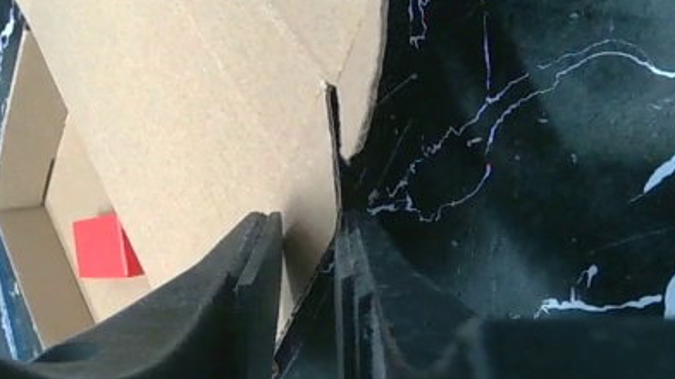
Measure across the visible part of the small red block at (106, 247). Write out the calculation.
Physical size ≈ 2.9 cm
Endpoints: (102, 215), (111, 278)
Size in pixels = √((111 - 102)² + (278 - 215)²) = 64 px
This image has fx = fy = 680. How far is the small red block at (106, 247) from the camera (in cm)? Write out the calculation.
Depth = focal length · physical size / size in pixels = 680 · 2.9 / 64 = 30.8 cm
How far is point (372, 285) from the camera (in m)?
0.10
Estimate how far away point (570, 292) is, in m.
0.15
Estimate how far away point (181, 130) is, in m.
0.20
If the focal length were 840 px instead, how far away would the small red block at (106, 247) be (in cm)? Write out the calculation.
Depth = focal length · physical size / size in pixels = 840 · 2.9 / 64 = 38.1 cm
